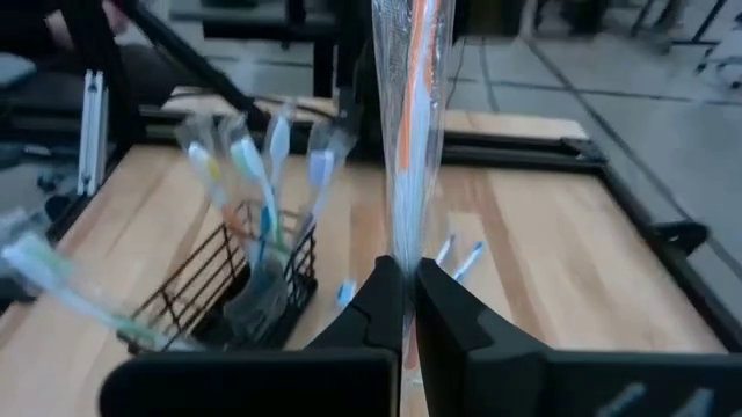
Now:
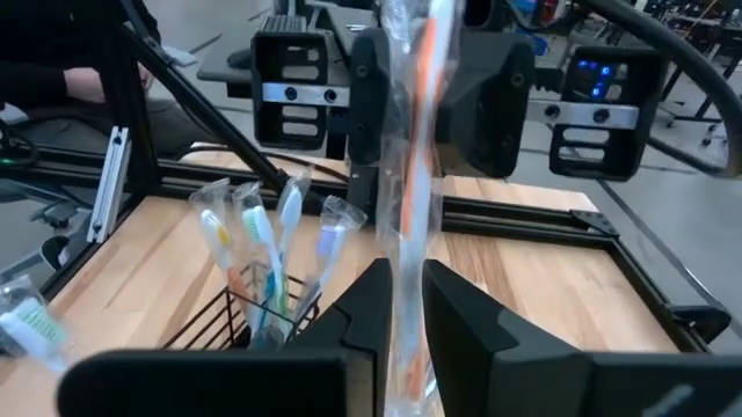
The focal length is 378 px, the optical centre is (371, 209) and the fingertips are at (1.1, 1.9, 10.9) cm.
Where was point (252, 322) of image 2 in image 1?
[251, 256]
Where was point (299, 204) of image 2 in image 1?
[287, 134]
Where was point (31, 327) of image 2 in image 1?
[36, 260]
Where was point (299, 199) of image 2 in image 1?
[286, 129]
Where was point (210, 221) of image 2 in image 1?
[198, 155]
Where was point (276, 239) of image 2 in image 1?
[267, 171]
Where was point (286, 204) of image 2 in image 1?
[274, 134]
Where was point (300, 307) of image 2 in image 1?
[296, 239]
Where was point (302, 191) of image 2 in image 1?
[288, 121]
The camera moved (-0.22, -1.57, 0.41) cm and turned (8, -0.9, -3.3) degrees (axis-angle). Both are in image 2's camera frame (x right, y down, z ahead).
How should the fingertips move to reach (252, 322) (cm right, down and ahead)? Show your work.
In image 1: (251, 256)
Lens distortion: small
Corrected for the turn = (251, 256) rotated by (-8, 0.9, 3.3) degrees = (250, 303)
Disparity in y = 303 − 322 = -19 px
Pixels from centre = 303 − 209 = 94 px
Depth = (focal length × move down − pixels from centre × move ahead) ÷ disparity = (378 × (-1.57) − 94 × 0.41) ÷ (-19) = (-593.46 − 38.54) ÷ (-19) = -632 ÷ (-19) = 33.3 cm
Right of the camera = (x − centre x) × depth ÷ focal length = (252 − 371) × 33.3 ÷ 378 = -10.5 cm
Down from the camera = (y − centre y) × depth ÷ focal length = (322 − 209) × 33.3 ÷ 378 = 10.0 cm
From the fingertips = (right, down, depth) − fingertips = (-10.5, 10.0, 33.3) − (1.1, 1.9, 10.9) = (-11.6, 8.1, 22.4) cm
If I closed now, would that point be between the fingertips? no
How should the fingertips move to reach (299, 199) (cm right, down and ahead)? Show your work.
In image 1: (286, 129)
Lens distortion: small
Corrected for the turn = (286, 129) rotated by (-8, 0.9, 3.3) degrees = (297, 179)
Disparity in y = 179 − 199 = -20 px
Pixels from centre = 179 − 209 = -30 px
Depth = (focal length × move down − pixels from centre × move ahead) ÷ disparity = (378 × (-1.57) − (-30) × 0.41) ÷ (-20) = (-593.46 − (-12.3)) ÷ (-20) = -581.16 ÷ (-20) = 29.1 cm
Right of the camera = (x − centre x) × depth ÷ focal length = (299 − 371) × 29.1 ÷ 378 = -5.5 cm
Down from the camera = (y − centre y) × depth ÷ focal length = (199 − 209) × 29.1 ÷ 378 = -0.8 cm
From the fingertips = (right, down, depth) − fingertips = (-5.5, -0.8, 29.1) − (1.1, 1.9, 10.9) = (-6.6, -2.7, 18.2) cm
If I closed now, would that point be between the fingertips? no
